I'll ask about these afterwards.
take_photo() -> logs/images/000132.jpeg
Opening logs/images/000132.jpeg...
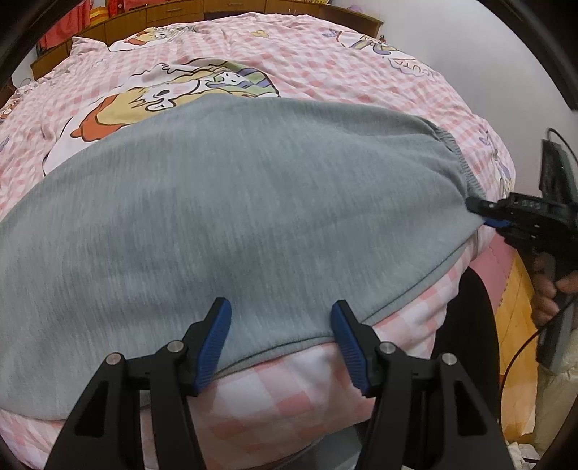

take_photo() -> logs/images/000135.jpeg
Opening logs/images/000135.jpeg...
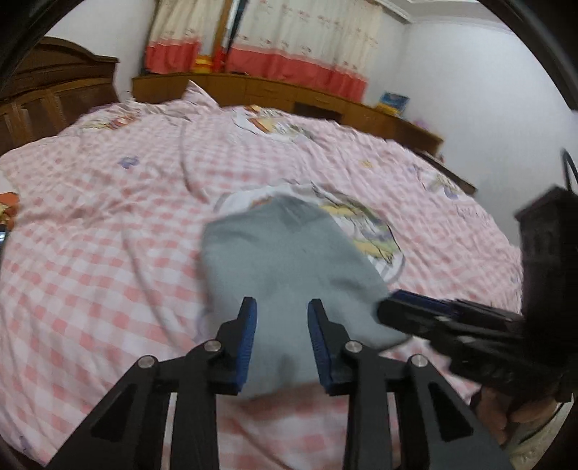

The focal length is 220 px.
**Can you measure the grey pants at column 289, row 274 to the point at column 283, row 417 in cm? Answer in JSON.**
{"result_cm": 13.1}

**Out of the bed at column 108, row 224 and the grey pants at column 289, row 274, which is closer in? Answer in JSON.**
{"result": "grey pants"}

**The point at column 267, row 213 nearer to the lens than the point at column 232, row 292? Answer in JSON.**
{"result": false}

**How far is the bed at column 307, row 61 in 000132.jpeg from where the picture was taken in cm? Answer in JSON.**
{"result_cm": 29.2}

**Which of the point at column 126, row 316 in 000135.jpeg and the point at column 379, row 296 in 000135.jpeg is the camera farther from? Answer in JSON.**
{"result": "point at column 379, row 296 in 000135.jpeg"}

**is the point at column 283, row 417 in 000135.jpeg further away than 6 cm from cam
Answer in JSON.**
{"result": true}

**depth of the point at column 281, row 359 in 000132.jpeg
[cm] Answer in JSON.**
{"result_cm": 9.9}

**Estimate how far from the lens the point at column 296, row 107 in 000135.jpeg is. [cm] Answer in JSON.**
{"result_cm": 196.1}

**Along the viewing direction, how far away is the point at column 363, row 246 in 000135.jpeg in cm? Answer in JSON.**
{"result_cm": 32.7}

